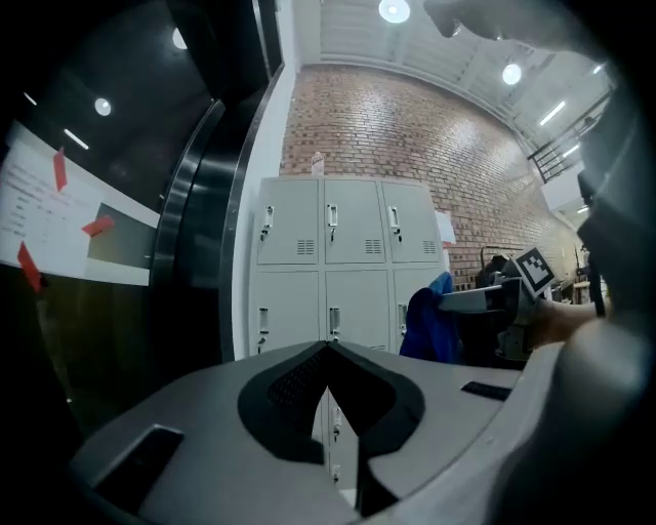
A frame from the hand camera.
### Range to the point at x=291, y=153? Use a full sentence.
The range from the camera to the point at x=291, y=153 is 126 cm.

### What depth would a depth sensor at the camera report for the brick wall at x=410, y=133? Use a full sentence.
Looking through the camera, the brick wall at x=410, y=133 is about 141 cm away.

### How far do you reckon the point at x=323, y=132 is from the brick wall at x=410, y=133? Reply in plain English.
Straight-line distance, the point at x=323, y=132 to the brick wall at x=410, y=133: 106 cm.

